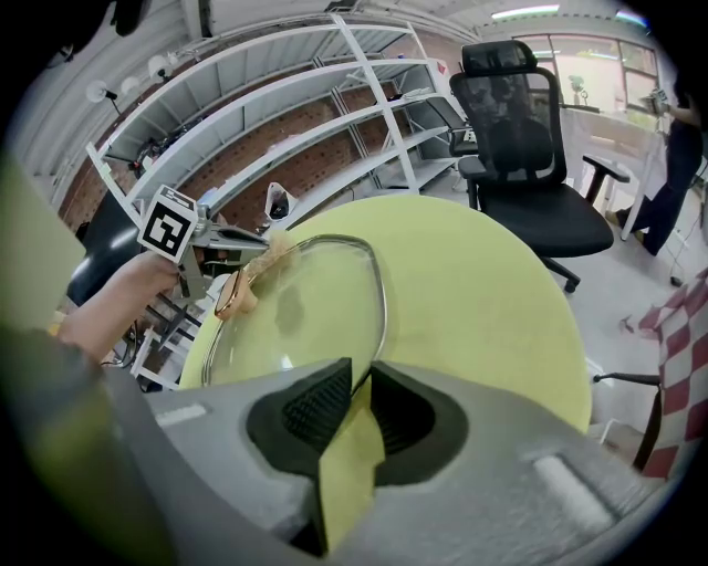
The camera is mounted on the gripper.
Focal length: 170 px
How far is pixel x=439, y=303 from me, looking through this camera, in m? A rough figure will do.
0.12 m.
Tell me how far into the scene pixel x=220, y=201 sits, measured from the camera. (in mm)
1119 mm.
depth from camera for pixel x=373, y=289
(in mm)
158 mm.
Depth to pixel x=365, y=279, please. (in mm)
172 mm.
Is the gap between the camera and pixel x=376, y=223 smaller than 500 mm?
Yes.
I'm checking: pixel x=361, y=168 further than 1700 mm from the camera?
No.
